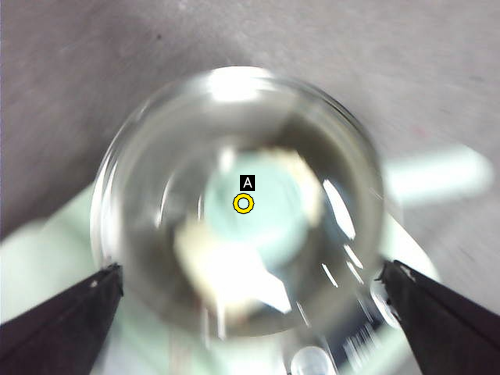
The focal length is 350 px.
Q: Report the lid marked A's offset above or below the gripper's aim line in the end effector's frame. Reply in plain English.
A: About 0.008 meters up.
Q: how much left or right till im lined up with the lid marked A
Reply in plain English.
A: My estimate is 0.007 meters to the left.
